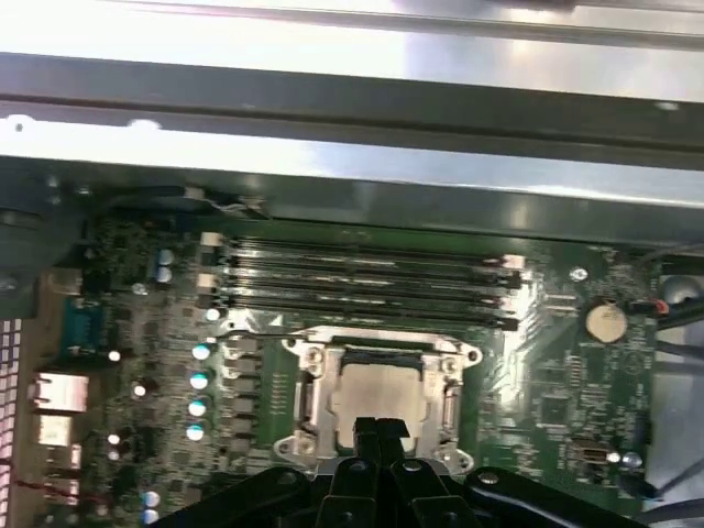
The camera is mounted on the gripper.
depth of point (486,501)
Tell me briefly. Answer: Looking through the camera, point (486,501) is about 4.1 inches away.
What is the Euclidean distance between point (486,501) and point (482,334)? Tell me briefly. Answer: Measured in 3D, the distance from point (486,501) to point (482,334) is 5.2 inches.
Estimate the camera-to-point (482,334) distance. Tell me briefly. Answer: In this image, the depth of point (482,334) is roughly 9.1 inches.
